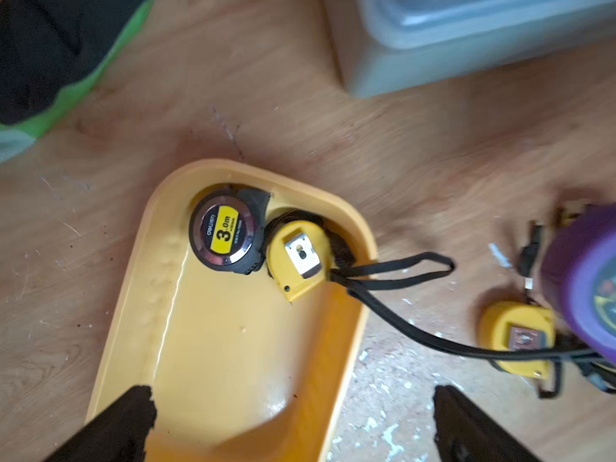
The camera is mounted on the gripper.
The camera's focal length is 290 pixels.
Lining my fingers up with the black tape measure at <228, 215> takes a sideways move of 1.8 in to the left.
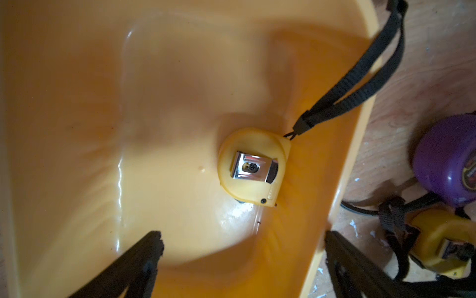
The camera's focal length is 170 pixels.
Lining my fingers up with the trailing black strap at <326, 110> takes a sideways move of 1.9 in to the right.
